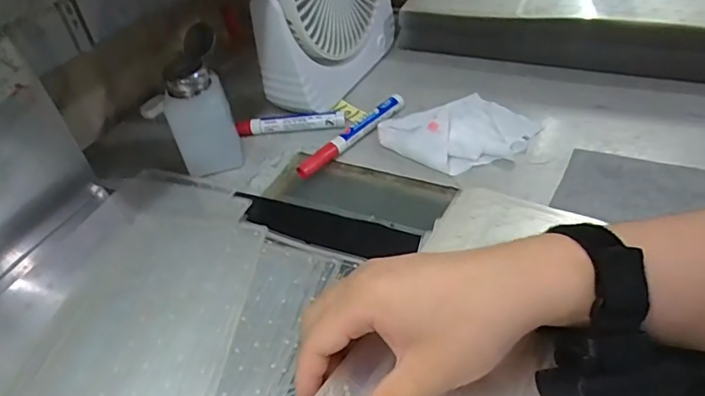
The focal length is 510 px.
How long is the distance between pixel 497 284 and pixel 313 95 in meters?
0.333

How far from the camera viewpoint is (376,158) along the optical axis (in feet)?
1.599

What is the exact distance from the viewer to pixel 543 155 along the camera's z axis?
18.01 inches

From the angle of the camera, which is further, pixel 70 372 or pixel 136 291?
pixel 136 291

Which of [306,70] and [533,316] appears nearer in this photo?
[533,316]

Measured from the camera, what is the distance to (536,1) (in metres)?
0.555

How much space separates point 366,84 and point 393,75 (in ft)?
0.148

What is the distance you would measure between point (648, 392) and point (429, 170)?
0.254 meters

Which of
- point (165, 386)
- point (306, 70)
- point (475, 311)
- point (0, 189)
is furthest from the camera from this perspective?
point (306, 70)

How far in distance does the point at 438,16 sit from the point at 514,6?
0.084 metres

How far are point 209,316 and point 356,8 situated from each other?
35.7cm

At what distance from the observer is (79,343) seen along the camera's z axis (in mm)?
346

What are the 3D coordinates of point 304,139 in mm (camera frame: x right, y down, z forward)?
(-50, -60, 523)

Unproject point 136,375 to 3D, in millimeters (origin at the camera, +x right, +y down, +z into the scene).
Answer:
(-139, 114, 327)

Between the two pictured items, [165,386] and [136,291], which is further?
[136,291]

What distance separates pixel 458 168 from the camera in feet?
1.513

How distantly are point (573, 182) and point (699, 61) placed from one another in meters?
0.214

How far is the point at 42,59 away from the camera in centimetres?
56.8

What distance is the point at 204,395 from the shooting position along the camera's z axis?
0.317m

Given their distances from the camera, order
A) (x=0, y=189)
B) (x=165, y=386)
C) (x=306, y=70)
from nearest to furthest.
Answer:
(x=165, y=386) < (x=0, y=189) < (x=306, y=70)

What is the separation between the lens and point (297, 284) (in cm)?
37.8

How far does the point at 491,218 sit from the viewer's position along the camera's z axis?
376mm

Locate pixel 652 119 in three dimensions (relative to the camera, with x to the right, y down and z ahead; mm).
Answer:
(280, -73, 474)
